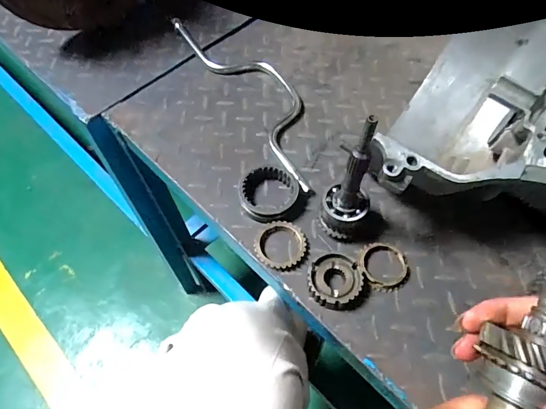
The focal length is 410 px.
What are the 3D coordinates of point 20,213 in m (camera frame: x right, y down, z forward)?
(-0.779, 0.029, 1.275)

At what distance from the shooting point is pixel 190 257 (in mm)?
930

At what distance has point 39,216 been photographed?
1.253 metres

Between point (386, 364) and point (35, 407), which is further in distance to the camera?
point (35, 407)

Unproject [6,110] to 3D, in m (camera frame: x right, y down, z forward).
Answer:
(-0.815, -0.287, 1.260)

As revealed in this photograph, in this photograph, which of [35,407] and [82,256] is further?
[82,256]

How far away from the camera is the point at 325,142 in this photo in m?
0.542

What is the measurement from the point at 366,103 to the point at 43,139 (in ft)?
3.451

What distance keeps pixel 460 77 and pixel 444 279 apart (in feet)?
0.873

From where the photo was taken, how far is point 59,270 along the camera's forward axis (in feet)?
3.917

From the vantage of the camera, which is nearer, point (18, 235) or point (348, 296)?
point (348, 296)

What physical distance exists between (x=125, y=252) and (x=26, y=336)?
0.367m

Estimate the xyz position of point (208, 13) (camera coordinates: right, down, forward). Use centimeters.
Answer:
(-10.6, -31.3, 67.6)

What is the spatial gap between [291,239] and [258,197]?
67 mm

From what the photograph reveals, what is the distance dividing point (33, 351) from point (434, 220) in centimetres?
115.4

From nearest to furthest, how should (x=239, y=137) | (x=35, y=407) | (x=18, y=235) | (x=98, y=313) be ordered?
(x=239, y=137) → (x=35, y=407) → (x=98, y=313) → (x=18, y=235)

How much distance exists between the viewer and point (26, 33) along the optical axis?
0.666 m

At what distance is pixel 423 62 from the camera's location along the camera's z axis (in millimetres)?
611

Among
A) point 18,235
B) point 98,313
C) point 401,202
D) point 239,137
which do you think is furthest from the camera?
point 18,235

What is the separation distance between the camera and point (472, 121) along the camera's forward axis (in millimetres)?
532

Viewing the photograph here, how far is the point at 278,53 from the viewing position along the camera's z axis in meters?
0.620

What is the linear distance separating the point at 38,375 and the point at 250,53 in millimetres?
1033

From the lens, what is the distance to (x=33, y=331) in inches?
45.00
